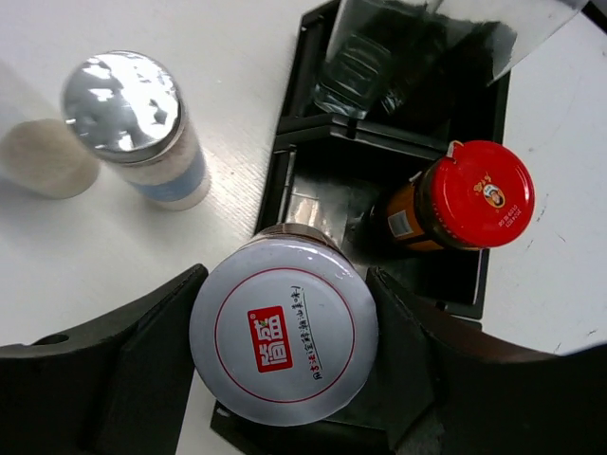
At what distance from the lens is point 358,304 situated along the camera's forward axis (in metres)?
0.12

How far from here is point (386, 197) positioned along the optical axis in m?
0.32

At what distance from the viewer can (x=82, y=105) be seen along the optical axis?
184 millimetres

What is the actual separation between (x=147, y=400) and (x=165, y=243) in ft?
0.83

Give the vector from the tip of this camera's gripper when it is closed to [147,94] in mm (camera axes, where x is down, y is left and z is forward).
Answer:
(-88, 74, 40)

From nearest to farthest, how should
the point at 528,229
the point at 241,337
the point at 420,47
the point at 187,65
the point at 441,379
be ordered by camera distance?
the point at 441,379
the point at 241,337
the point at 420,47
the point at 187,65
the point at 528,229

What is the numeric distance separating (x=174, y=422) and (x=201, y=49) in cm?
34.2

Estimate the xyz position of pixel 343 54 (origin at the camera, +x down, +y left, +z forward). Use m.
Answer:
(-0.137, -0.031, 0.284)

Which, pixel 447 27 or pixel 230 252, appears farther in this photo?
pixel 230 252

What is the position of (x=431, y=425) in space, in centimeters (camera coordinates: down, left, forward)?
(3.8, -2.5, 7.3)

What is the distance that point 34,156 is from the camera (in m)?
0.25

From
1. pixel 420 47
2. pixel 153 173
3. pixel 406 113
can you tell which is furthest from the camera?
pixel 406 113

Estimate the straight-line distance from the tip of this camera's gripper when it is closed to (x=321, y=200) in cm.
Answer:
20.5

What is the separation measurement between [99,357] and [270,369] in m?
0.06

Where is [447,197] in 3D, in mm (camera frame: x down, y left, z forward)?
(-21, -84, 218)

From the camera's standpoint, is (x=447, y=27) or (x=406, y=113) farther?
(x=406, y=113)

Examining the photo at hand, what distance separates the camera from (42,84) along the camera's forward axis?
32.9 centimetres

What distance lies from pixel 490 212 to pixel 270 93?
0.23 m

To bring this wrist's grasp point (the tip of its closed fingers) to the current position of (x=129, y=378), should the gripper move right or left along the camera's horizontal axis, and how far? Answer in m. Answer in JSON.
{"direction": "left", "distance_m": 0.032}

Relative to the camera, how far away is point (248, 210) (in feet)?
1.11

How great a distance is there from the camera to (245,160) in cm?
34.5

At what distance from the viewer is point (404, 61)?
26.5 cm

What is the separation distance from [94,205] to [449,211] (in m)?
0.29

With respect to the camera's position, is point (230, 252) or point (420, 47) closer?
point (420, 47)

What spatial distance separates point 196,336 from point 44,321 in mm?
263

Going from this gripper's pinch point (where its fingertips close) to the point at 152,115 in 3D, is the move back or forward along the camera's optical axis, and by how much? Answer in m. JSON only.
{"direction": "forward", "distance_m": 0.040}

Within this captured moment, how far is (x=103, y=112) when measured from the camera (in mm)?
185
